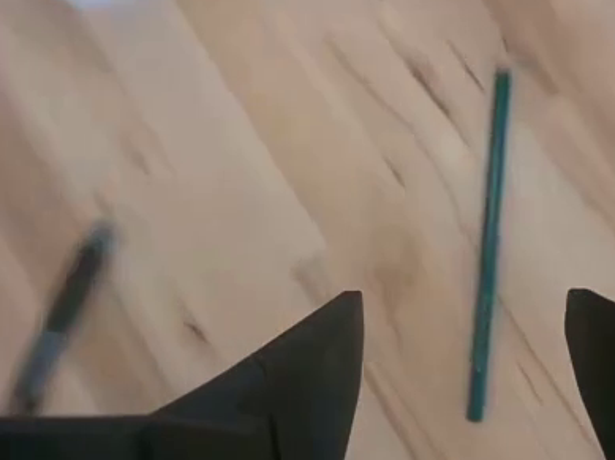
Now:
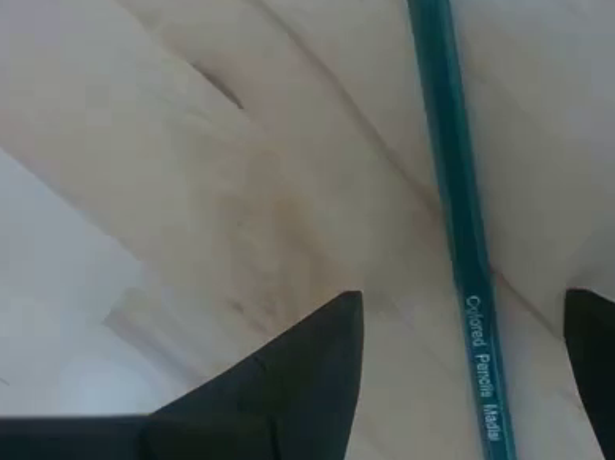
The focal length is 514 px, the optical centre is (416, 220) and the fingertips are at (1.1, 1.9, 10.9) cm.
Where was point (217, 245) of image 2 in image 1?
[370, 242]
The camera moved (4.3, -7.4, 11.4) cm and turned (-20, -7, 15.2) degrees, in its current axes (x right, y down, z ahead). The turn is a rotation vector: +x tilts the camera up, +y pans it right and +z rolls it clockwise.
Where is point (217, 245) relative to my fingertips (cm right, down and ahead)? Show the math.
In image 1: (370, 242)
Lens distortion: small
Corrected for the turn = (370, 242) rotated by (20, 7, -15.2) degrees = (415, 63)
Shift in x = 415 - 217 = 198 px
Pixels from centre = 415 - 416 = -1 px
Depth = (focal length · move right - pixels from centre · move ahead) / shift = (514 · 4.3 - (-1) · 11.4) / 198 = (2210.2 - (-11.4)) / 198 = 2221.6 / 198 = 11.2 cm
Right of the camera = (x - centre x) · depth / focal length = (217 - 416) · 11.2 / 514 = -4.3 cm
Down from the camera = (y - centre y) · depth / focal length = (245 - 220) · 11.2 / 514 = 0.5 cm
Offset = (right, down, depth) - fingertips = (-4.3, 0.5, 11.2) - (1.1, 1.9, 10.9) = (-5.4, -1.4, 0.3) cm
Between the fingers? no
